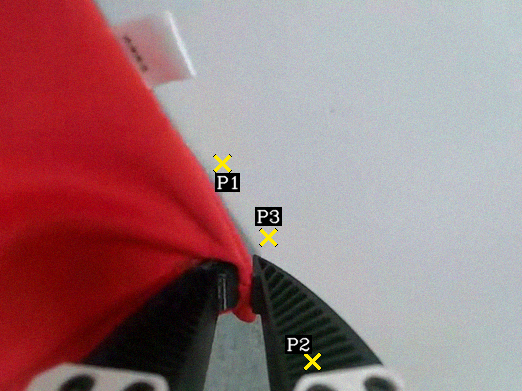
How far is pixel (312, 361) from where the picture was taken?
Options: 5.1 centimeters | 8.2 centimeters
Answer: 8.2 centimeters
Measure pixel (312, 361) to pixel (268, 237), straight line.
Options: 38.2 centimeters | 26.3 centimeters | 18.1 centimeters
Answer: 26.3 centimeters
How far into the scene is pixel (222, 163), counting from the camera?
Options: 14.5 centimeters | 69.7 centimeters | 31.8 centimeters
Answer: 31.8 centimeters
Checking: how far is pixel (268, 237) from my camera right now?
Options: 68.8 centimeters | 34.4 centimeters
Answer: 34.4 centimeters
